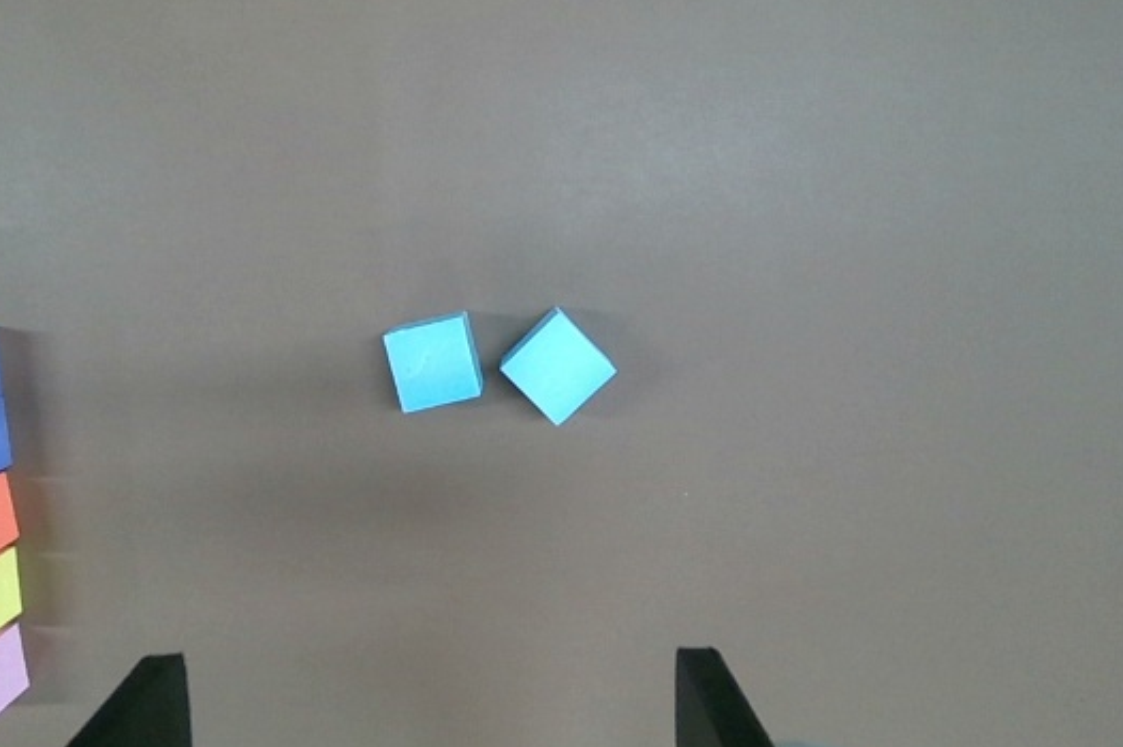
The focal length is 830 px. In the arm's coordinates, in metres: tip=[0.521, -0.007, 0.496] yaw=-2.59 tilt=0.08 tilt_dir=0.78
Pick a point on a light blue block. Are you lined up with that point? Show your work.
Light blue block: at (556, 366)
Spot straight below the gripper: (516, 363)
Gap right in the picture: about 0.029 m
Gap up in the picture: about -0.001 m
Picture right, in the arm's axes = (cos(yaw), sin(yaw)) = (cos(-2.59), sin(-2.59)) = (-0.852, -0.524)
Picture up, in the arm's axes = (-sin(yaw), cos(yaw)) = (0.524, -0.852)
Move = gap right * picture right + gap up * picture up = 0.029 * (-0.852, -0.524) + (-0.001) * (0.524, -0.852) = (-0.025, -0.014) m
Goal = tip + move = (0.521, -0.007) + (-0.025, -0.014) = (0.496, -0.021) m
Distance to move = sqrt((-0.025)^2 + (-0.014)^2) = 0.029 m
Lined up (within 0.02 m)? 0.029 >= 0.02, so no
